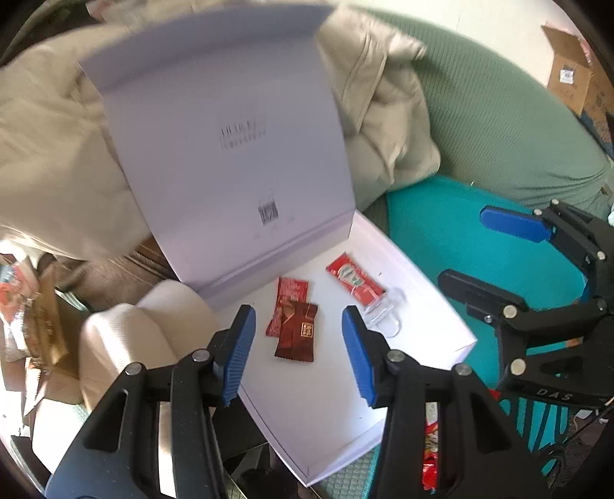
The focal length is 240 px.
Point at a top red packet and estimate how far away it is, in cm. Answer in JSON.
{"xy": [355, 279], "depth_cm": 28.6}
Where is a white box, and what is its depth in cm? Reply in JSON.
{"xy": [197, 83], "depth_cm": 14.5}
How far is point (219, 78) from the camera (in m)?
0.15
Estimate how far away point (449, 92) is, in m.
0.30
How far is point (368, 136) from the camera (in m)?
0.30
